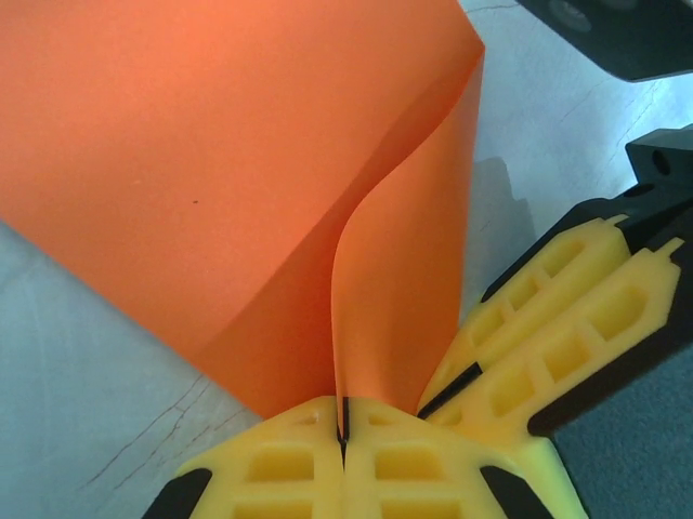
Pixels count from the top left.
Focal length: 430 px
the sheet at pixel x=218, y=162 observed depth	7.8 cm
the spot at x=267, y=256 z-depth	8.4 cm
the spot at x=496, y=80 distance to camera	11.5 cm
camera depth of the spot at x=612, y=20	7.8 cm
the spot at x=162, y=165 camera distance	7.4 cm
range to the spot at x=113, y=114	7.0 cm
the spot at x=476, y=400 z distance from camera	8.2 cm
